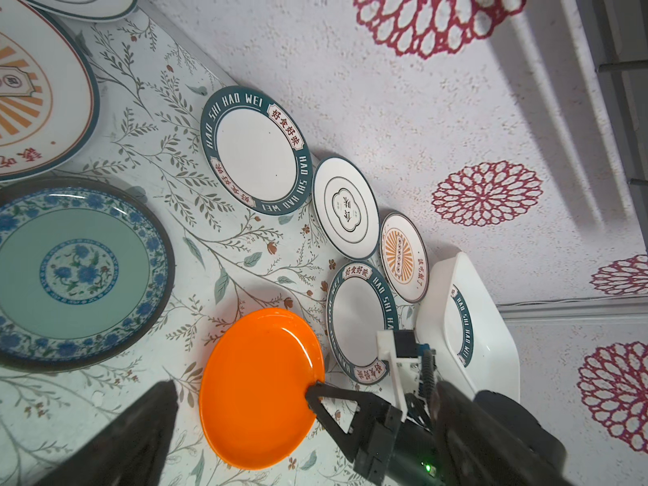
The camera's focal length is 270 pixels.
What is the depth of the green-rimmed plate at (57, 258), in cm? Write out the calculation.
Real size ≈ 15.0 cm
Edges: (55, 178), (55, 370)
Apparent size = 370 − 178 = 192 px
Distance from the camera = focal length × real size ÷ apparent size = 270 × 15.0 ÷ 192 = 21.1 cm
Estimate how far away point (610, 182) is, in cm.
41.8
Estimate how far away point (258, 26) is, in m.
0.361
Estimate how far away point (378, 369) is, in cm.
44.4
